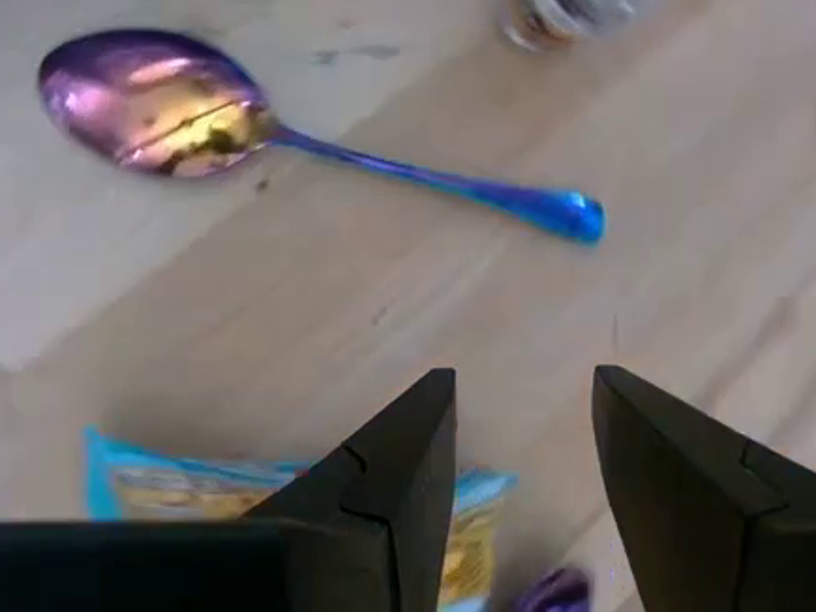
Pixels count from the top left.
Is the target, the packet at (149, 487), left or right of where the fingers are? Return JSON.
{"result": "left"}
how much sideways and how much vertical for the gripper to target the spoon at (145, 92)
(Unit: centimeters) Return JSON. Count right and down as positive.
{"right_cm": -10.7, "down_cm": -4.6}
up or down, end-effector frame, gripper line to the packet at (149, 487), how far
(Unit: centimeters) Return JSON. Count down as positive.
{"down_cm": 5.5}
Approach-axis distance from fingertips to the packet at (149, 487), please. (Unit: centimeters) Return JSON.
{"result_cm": 4.1}
